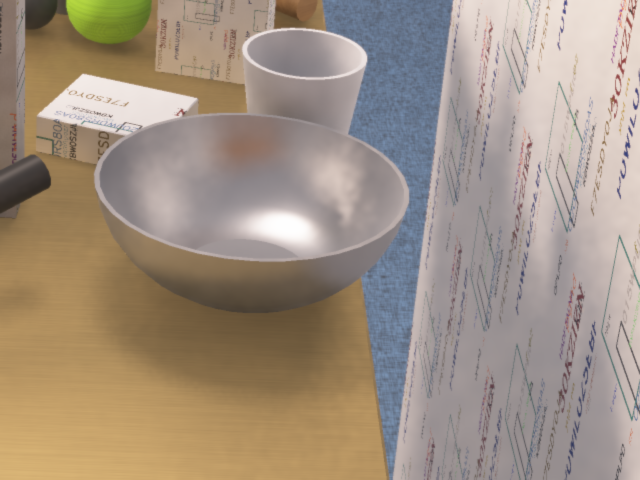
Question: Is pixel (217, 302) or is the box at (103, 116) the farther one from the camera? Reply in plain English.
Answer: It would be the box at (103, 116).

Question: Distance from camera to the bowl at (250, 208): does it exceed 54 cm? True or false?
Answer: True

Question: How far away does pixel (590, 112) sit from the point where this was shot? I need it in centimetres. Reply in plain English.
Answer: 115.3 cm or so.

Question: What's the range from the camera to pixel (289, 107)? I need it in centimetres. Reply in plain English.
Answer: Close to 116.7 cm.

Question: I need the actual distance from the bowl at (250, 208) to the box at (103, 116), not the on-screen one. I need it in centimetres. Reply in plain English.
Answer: I'd say 13.4 cm.

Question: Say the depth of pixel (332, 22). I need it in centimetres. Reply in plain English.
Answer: Pixel (332, 22) sits about 338.5 cm away.

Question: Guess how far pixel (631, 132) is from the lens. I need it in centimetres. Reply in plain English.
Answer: Depth: 104.9 cm.

